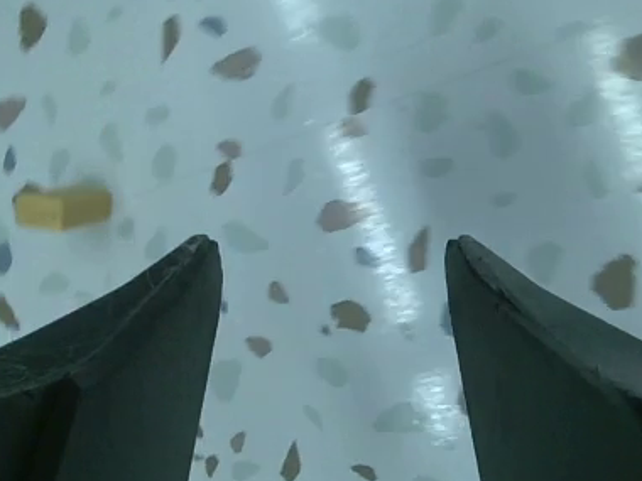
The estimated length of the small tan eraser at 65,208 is 1.5 in.
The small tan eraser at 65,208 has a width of 0.7 in.
